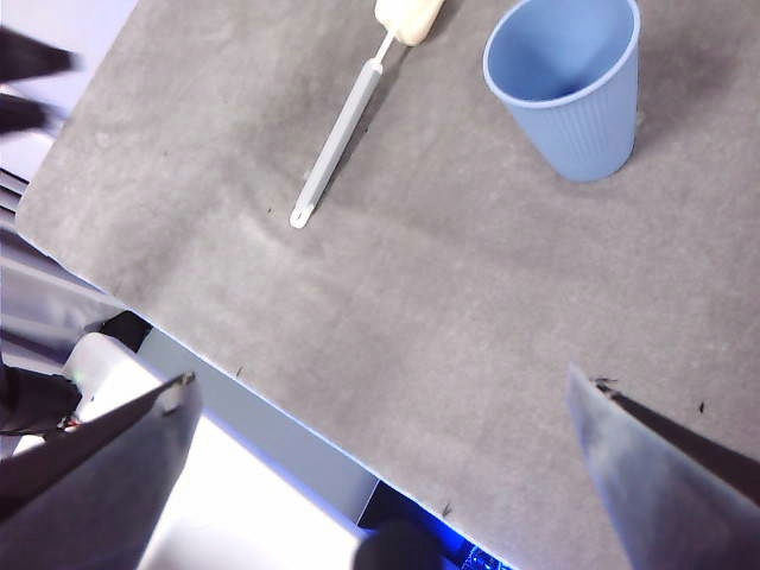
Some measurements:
Q: For alignment with the ribbed blue cup, what lateral step should the arm take in centimetres? Positive means left.
A: -11.0
Q: how much further forward from the jaw tips to the brush handle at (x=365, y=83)
[centimetres]
A: 41.3
Q: Determine the left-right offset of the brush handle from the fingertips. [centimetres] Use signs: + is left.
A: 2.2
Q: Tell me the distance from the camera to the ribbed blue cup. [centimetres]
A: 34.8
Q: Per the end effector's camera, does it need to go up or down to point at the ribbed blue cup?
A: up
